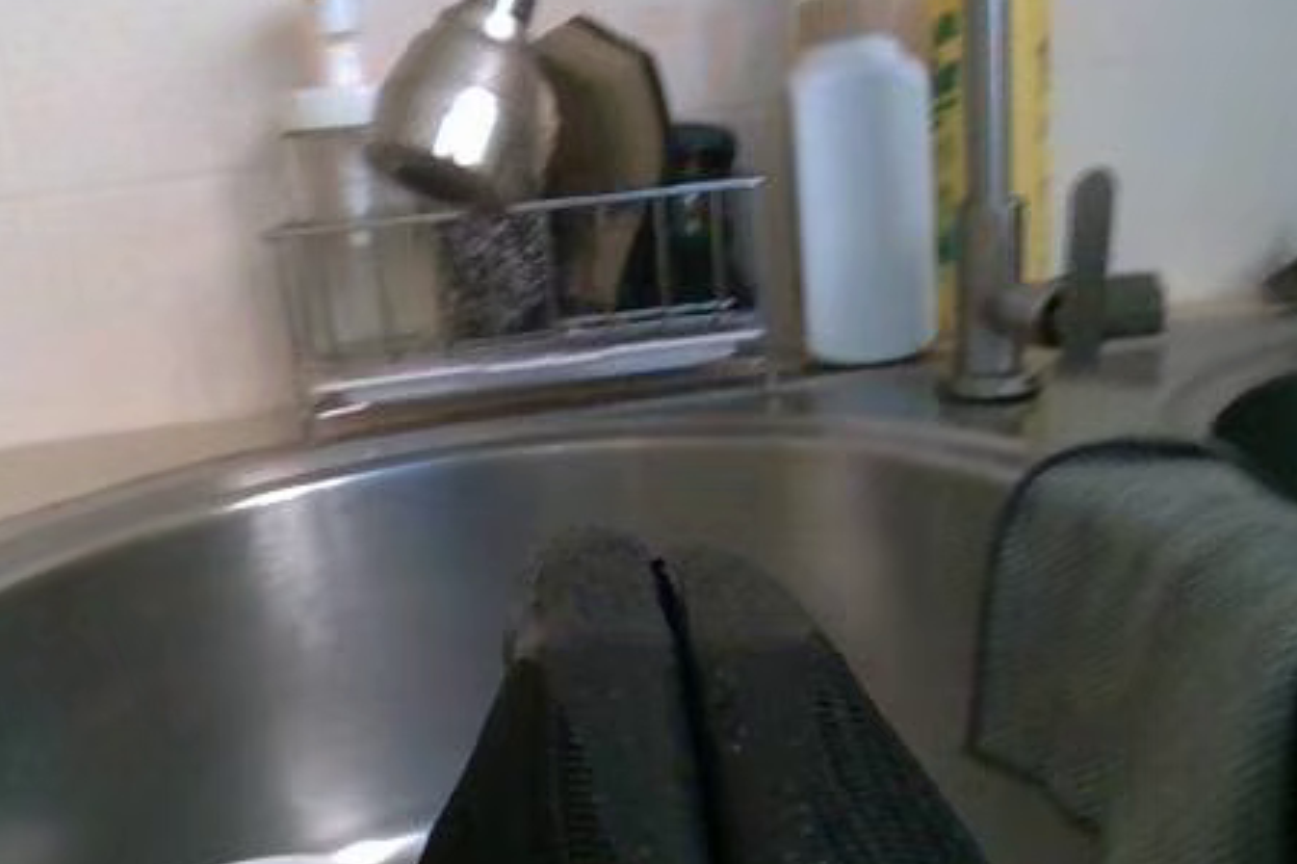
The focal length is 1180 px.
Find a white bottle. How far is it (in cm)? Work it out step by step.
Location: (853, 85)
Edge pixels: (793, 127), (929, 121)
Size in the image = √((929 - 793)² + (127 - 121)²) = 136 px
True size ≈ 5.3 cm
Depth = focal length × true size / size in the image = 1180 × 5.3 / 136 = 46.0 cm
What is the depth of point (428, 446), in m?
0.448
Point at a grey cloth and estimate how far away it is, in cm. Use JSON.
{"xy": [1168, 599], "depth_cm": 27.9}
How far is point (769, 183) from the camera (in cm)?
49.0
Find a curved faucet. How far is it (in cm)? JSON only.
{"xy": [463, 128], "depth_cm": 25.8}
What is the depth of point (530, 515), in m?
0.441
